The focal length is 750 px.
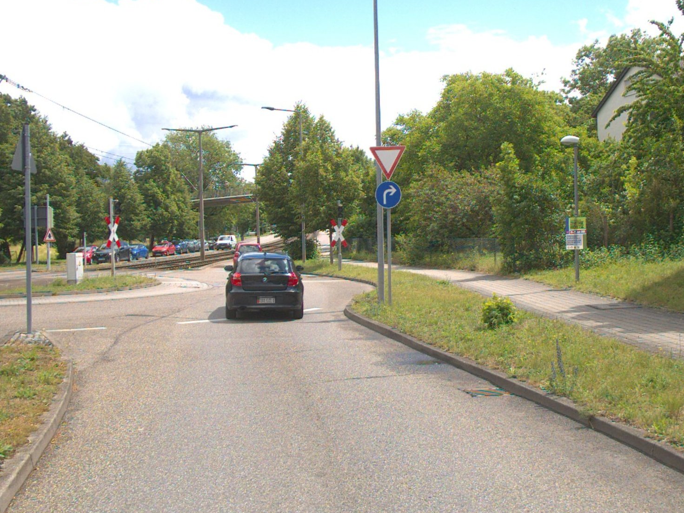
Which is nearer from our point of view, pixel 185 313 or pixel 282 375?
pixel 282 375

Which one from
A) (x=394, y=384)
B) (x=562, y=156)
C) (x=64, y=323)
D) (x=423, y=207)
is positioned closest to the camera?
(x=394, y=384)

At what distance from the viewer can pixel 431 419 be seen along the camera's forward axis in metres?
7.03

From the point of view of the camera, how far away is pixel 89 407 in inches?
300

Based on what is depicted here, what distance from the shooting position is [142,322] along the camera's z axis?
52.8 feet

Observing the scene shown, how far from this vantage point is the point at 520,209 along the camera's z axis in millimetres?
26060

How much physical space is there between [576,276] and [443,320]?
10622 mm

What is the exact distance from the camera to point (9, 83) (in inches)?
1062

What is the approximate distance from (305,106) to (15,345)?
39097 millimetres

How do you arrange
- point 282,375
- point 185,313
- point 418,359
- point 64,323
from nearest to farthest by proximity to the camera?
point 282,375
point 418,359
point 64,323
point 185,313

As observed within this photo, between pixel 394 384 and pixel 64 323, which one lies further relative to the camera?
pixel 64 323

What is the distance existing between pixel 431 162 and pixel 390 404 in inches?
1167

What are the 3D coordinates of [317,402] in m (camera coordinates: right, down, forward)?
(-0.25, 1.44, 7.78)

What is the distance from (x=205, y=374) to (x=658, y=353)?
563cm

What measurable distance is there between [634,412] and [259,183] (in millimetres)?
41431

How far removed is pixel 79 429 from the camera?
21.6 feet

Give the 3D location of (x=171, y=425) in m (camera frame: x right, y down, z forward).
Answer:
(-1.52, 1.44, 6.77)

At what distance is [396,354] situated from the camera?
11.3 m

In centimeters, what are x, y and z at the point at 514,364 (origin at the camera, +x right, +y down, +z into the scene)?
(208, 124, 904)

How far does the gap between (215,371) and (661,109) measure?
2709cm

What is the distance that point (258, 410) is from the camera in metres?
7.38

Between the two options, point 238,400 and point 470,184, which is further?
point 470,184

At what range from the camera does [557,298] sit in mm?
17807
